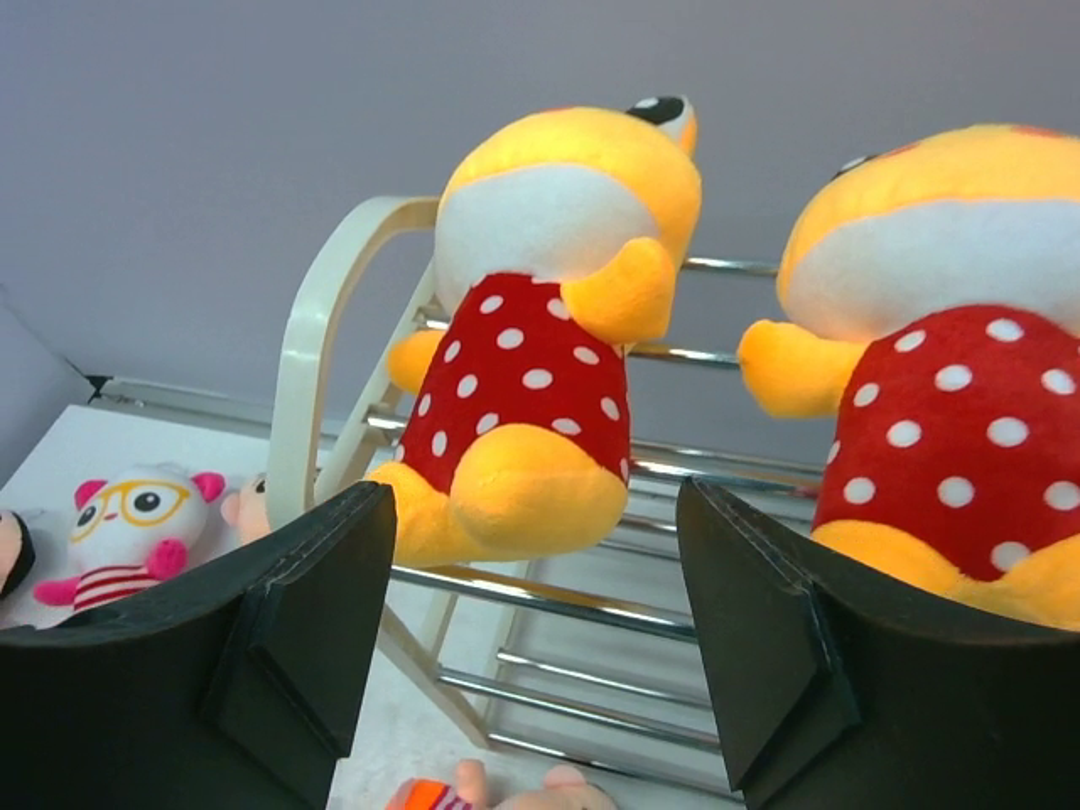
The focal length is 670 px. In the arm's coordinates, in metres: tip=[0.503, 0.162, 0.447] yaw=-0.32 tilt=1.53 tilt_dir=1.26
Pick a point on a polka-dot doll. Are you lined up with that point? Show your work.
Polka-dot doll: pixel (567, 215)
Spot straight below the gripper: (538, 538)
Gap right in the picture ≈ 0.012 m
Gap up in the picture ≈ 0.103 m
Picture right, in the arm's axes = (cos(yaw), sin(yaw)) = (cos(-0.32), sin(-0.32)) = (0.949, -0.315)
Picture up, in the arm's axes = (-sin(yaw), cos(yaw)) = (0.315, 0.949)
Move = gap right * picture right + gap up * picture up = 0.012 * (0.949, -0.315) + 0.103 * (0.315, 0.949) = (0.044, 0.094) m
New position = tip + move = (0.503, 0.162) + (0.044, 0.094) = (0.547, 0.256) m
Distance to move = sqrt(0.044^2 + 0.094^2) = 0.104 m
Lined up (within 0.02 m)? 0.104 >= 0.02, so no
